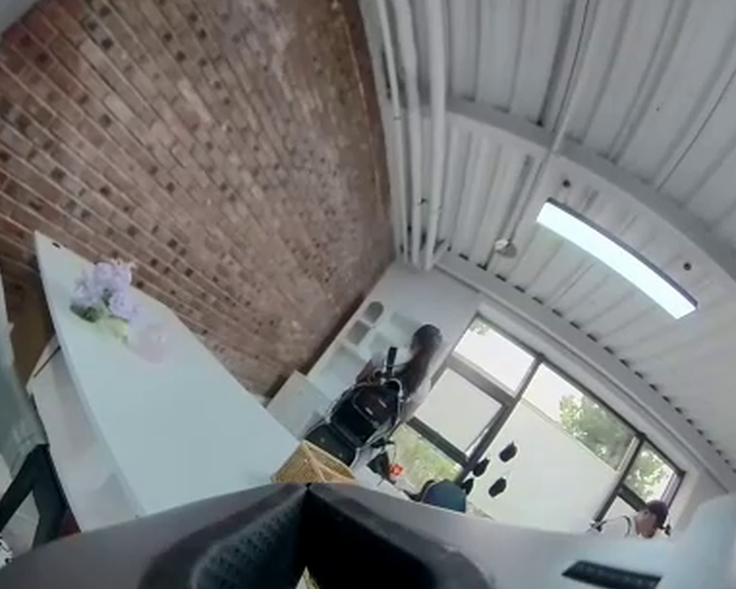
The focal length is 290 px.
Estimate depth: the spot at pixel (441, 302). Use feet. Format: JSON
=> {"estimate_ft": 11.3}
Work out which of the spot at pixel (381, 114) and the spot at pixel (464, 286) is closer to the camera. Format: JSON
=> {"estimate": "spot at pixel (381, 114)"}
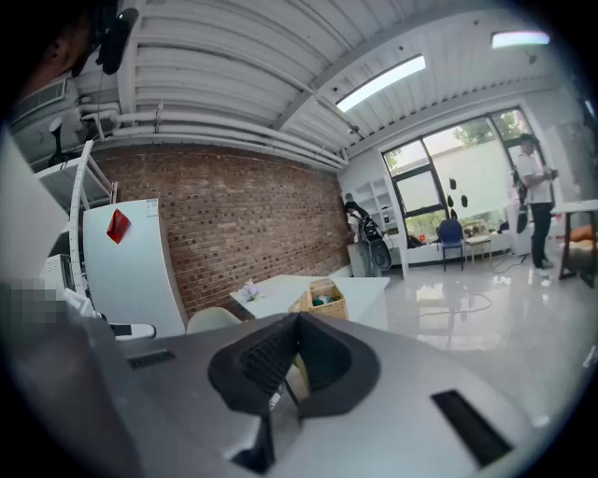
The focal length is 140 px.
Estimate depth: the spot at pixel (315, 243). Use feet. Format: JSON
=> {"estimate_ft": 7.9}
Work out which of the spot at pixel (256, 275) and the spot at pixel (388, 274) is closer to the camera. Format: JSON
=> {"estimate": "spot at pixel (256, 275)"}
